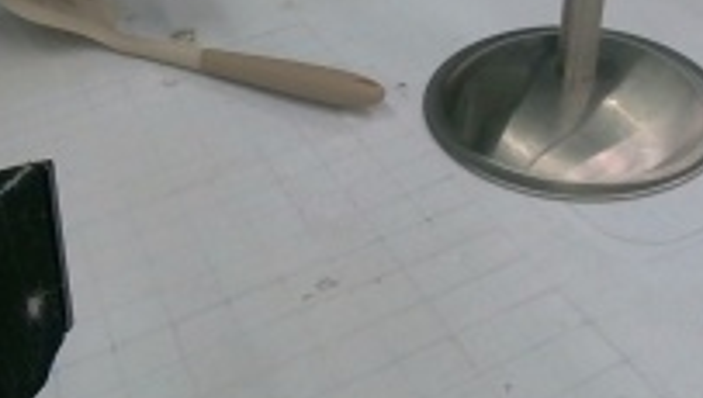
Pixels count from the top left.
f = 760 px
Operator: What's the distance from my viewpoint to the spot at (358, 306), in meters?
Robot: Close to 0.299 meters.
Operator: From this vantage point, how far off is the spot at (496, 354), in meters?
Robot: 0.277 meters or so.
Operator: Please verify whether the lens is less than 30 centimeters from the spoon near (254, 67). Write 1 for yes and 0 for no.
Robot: 0
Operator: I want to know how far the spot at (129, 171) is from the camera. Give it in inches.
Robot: 14.8 inches.
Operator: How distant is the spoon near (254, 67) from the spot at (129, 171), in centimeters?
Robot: Best guess: 9.2 centimeters.
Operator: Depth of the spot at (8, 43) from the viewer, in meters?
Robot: Approximately 0.493 meters.
